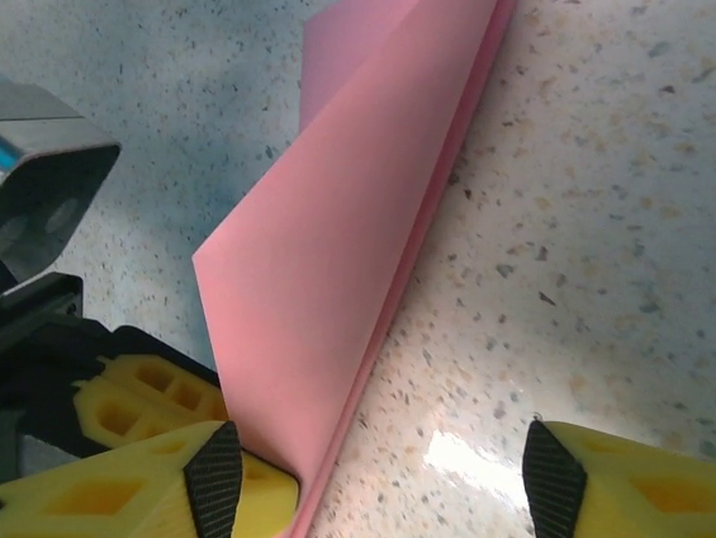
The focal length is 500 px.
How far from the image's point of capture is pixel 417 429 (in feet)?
0.45

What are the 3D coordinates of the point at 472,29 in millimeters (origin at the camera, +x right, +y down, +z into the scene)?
(25, -53, 108)

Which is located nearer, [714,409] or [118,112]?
[714,409]

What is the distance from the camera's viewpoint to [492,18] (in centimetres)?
11.0

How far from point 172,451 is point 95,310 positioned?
0.795ft

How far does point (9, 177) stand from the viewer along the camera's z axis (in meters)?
0.09

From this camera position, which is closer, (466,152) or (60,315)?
(466,152)

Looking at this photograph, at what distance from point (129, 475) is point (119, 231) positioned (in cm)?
21.8

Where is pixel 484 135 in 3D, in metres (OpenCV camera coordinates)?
(0.031, -0.033, 0.119)

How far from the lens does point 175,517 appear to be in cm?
6.9

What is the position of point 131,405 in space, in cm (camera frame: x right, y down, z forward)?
(-5.8, 3.5, 12.8)

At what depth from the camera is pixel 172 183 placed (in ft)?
0.73

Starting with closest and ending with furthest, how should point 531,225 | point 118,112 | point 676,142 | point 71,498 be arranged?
point 71,498 < point 676,142 < point 531,225 < point 118,112

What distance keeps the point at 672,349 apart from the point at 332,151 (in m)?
0.08

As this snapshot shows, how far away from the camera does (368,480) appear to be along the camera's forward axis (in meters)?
0.15

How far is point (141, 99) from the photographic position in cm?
24.2

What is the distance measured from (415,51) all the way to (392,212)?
0.118 ft

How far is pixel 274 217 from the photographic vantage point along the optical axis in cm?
11.1

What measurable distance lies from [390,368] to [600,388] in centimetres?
5.7

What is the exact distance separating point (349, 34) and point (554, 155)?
0.07m

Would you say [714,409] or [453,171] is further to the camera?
[453,171]

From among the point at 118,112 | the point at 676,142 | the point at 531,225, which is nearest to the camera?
the point at 676,142

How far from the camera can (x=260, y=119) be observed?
0.587 feet
